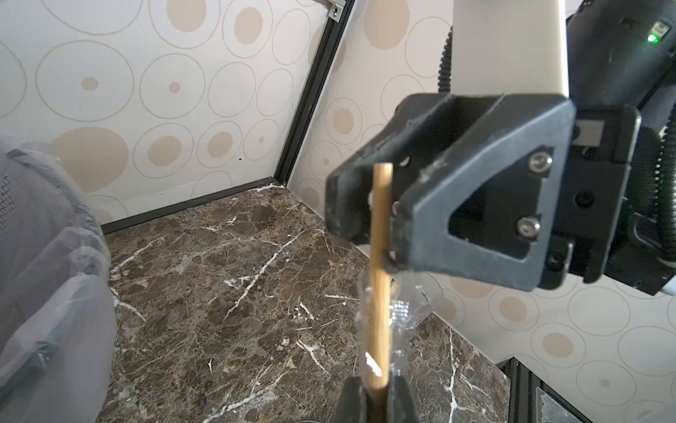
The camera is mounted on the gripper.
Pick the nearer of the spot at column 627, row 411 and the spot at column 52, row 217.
The spot at column 52, row 217.
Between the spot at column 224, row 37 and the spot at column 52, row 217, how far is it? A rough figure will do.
42 cm.
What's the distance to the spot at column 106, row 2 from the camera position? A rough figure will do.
41 cm.
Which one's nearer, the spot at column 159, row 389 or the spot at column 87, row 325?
The spot at column 87, row 325.
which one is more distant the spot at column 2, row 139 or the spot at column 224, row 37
The spot at column 224, row 37.
